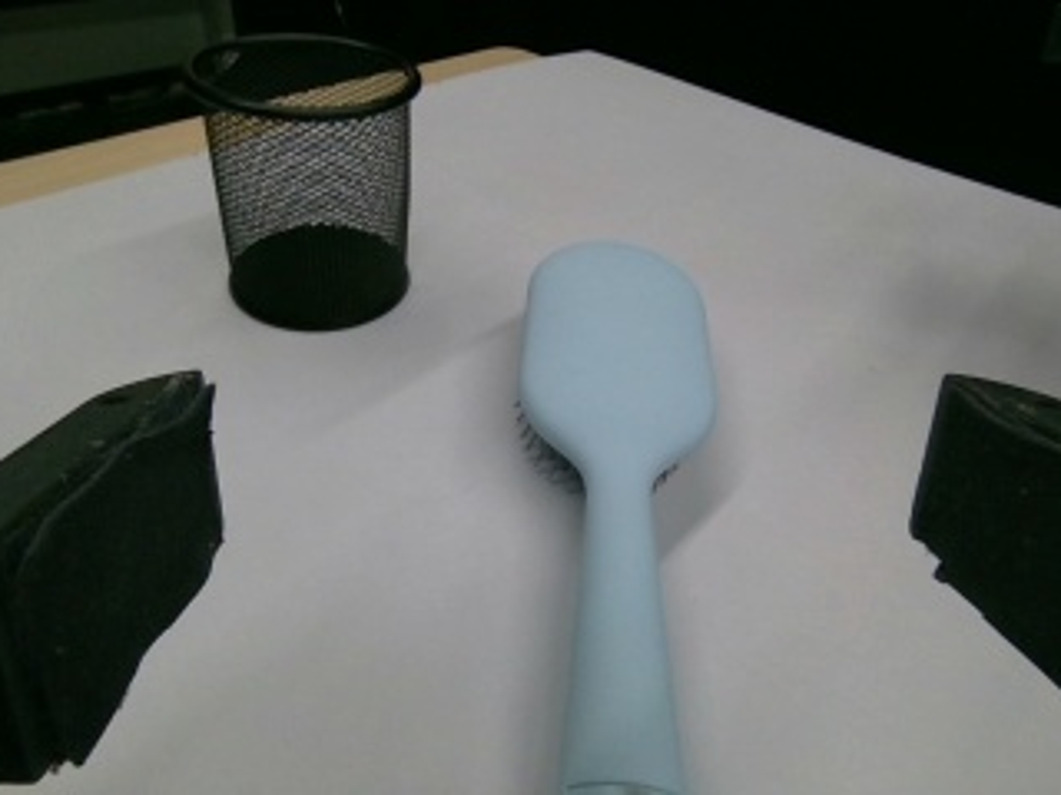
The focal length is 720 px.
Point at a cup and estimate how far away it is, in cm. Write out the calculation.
Location: (260, 77)
Opposite edges: (217, 182), (409, 182)
Size in pixels = 409 − 217 = 192 px
Real size ≈ 7.5 cm
Depth = focal length × real size ÷ size in pixels = 720 × 7.5 ÷ 192 = 28.1 cm
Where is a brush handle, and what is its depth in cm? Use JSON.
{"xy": [621, 733], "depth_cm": 16.9}
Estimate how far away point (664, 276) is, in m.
0.300
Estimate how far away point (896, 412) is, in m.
0.316
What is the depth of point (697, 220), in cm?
43.1
